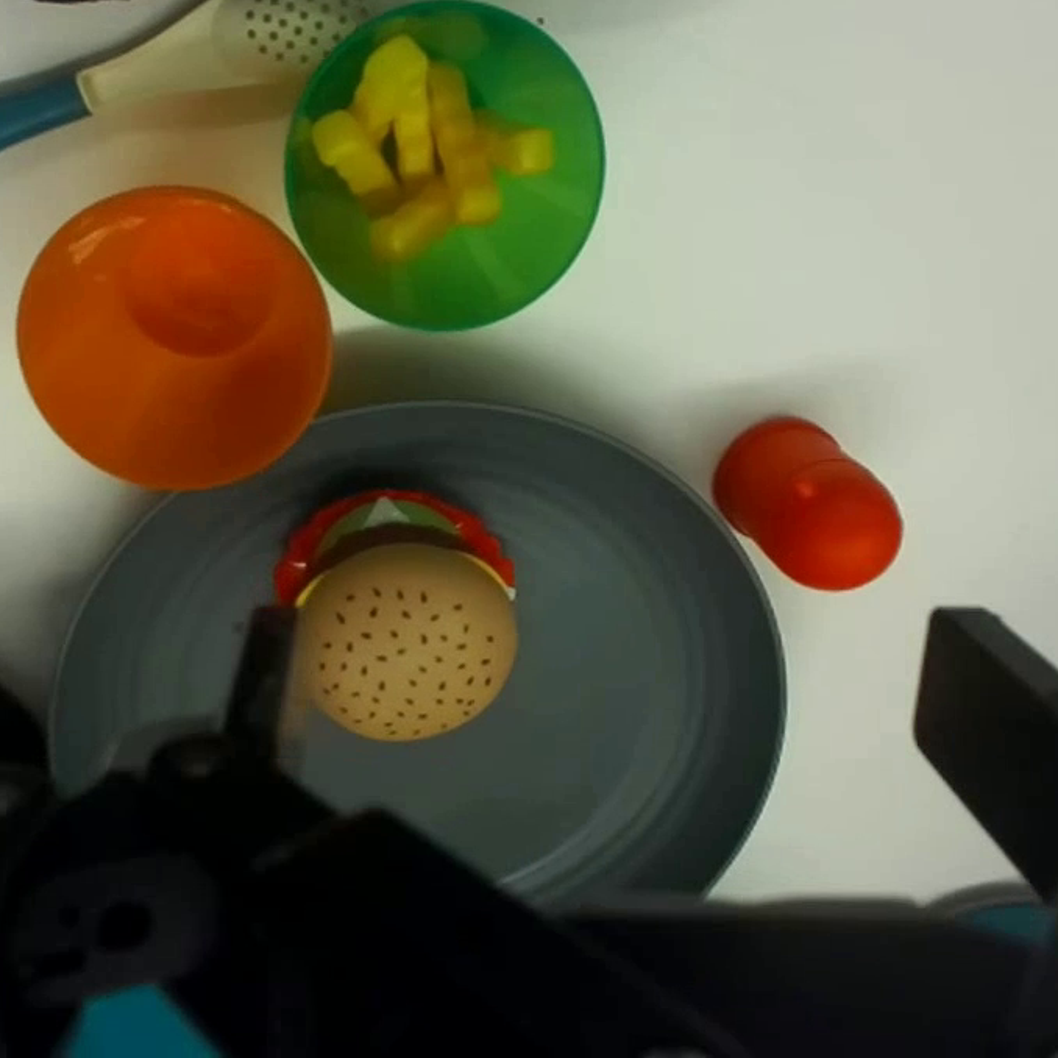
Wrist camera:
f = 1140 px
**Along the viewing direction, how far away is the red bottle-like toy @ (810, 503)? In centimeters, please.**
34.6

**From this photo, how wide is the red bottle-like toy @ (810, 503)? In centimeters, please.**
3.9

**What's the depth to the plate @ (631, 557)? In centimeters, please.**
39.9

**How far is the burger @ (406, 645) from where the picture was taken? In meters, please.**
0.334

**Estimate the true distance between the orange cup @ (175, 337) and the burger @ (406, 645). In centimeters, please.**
12.2

